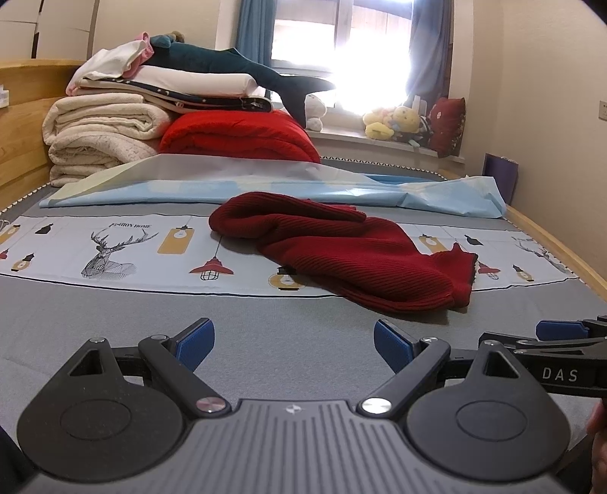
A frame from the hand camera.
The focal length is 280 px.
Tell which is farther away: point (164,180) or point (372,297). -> point (164,180)
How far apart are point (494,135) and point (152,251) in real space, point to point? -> approximately 1858 mm
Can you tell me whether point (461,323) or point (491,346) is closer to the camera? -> point (491,346)
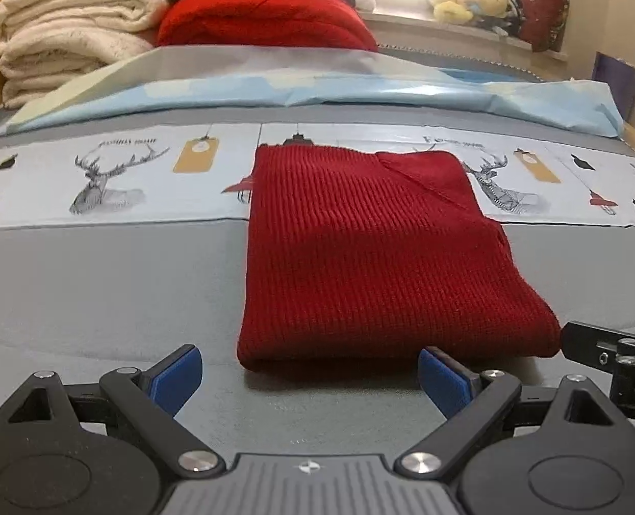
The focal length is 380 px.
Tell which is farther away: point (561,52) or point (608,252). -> point (561,52)
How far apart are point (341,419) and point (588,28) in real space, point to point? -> approximately 1816 mm
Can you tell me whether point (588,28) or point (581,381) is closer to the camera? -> point (581,381)
